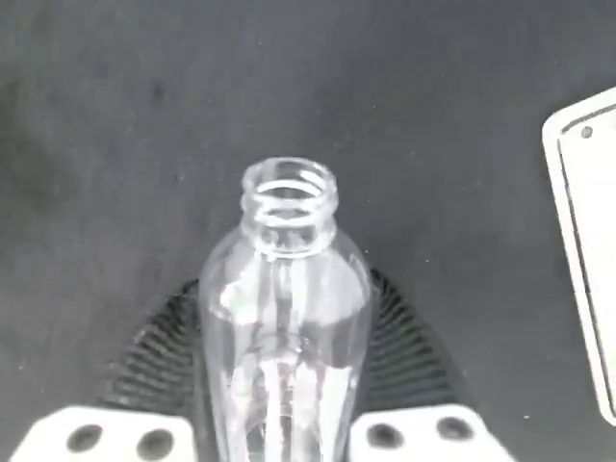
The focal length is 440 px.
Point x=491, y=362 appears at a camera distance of 21 cm.
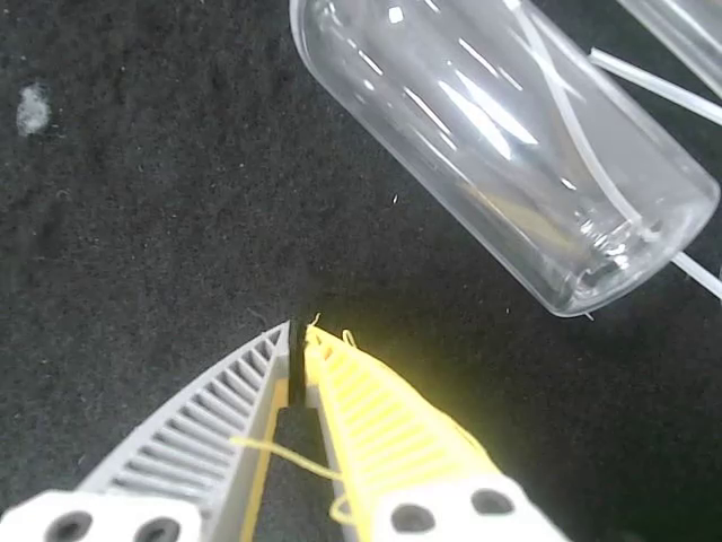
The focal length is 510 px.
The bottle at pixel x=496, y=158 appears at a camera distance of 13 cm.
